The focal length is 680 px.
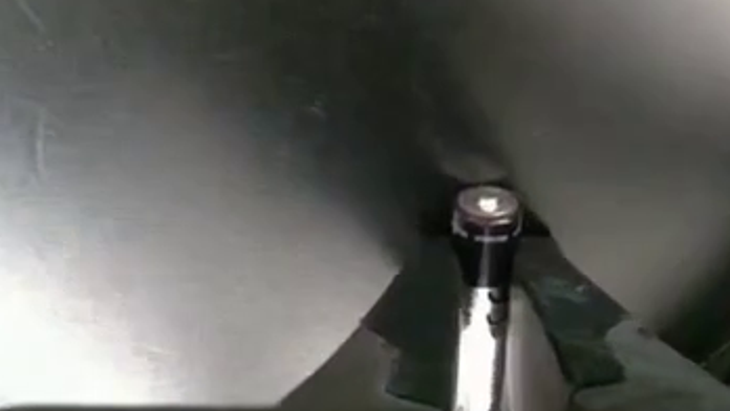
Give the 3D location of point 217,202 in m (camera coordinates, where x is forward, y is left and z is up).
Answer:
(0.091, 0.020, 0.001)

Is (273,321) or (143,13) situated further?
(273,321)

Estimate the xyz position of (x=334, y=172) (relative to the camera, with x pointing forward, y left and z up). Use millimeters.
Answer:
(89, 4, 4)

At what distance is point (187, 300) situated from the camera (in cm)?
10.0

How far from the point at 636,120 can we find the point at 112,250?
73 millimetres

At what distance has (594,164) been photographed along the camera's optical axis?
0.297 ft

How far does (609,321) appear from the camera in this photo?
7.4 centimetres

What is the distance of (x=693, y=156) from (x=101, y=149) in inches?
3.11

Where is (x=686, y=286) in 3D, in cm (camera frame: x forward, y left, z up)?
(10.4, -5.0, -1.2)

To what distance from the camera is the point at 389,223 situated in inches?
3.68

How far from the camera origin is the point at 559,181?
0.299ft

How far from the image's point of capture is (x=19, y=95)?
3.27 inches

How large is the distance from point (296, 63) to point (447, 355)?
0.039 m

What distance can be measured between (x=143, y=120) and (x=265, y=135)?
0.050 feet

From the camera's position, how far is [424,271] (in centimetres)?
8.9

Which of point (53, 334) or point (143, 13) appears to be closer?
point (143, 13)

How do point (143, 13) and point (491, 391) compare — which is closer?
point (143, 13)

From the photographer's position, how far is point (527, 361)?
0.258ft

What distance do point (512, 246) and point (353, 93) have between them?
0.030 metres

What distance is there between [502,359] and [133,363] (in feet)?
0.184

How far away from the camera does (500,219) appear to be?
9.0cm
